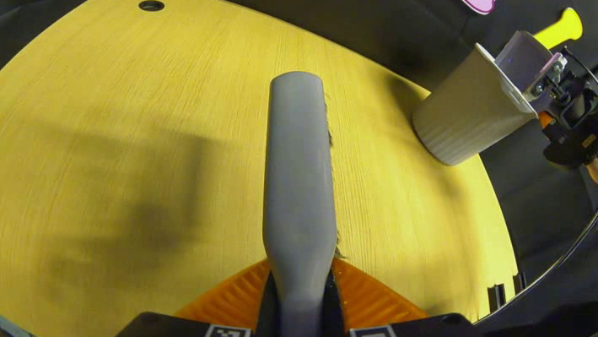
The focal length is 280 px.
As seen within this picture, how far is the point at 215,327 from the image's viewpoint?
73mm

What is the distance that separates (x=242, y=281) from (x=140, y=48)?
0.385m

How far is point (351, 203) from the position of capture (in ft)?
1.149

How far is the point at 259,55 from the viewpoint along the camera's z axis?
16.99 inches

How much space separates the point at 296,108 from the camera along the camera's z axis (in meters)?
0.137

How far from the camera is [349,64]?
22.66 inches

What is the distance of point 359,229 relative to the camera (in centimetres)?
33.3

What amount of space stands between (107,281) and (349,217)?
0.936 feet

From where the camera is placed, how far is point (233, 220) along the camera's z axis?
26.5 centimetres

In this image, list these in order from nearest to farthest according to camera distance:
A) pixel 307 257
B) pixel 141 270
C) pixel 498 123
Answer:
pixel 307 257 → pixel 141 270 → pixel 498 123

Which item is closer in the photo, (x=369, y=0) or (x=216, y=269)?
(x=216, y=269)

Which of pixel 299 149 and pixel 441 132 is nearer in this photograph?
pixel 299 149

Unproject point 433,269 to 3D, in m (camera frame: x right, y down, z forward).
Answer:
(0.203, 0.183, 0.354)

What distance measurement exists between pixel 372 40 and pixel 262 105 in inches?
15.35

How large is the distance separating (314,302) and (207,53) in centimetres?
40.9

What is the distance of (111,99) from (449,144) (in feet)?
1.903

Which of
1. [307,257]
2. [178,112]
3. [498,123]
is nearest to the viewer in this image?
[307,257]

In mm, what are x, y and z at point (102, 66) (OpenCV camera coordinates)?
(-267, -145, 267)

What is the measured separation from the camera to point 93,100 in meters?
0.242

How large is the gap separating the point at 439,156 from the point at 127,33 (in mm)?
643

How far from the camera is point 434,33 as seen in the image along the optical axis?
0.517 m

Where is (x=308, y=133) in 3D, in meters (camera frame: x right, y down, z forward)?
(0.005, -0.019, 0.131)

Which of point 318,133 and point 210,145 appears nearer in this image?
point 318,133
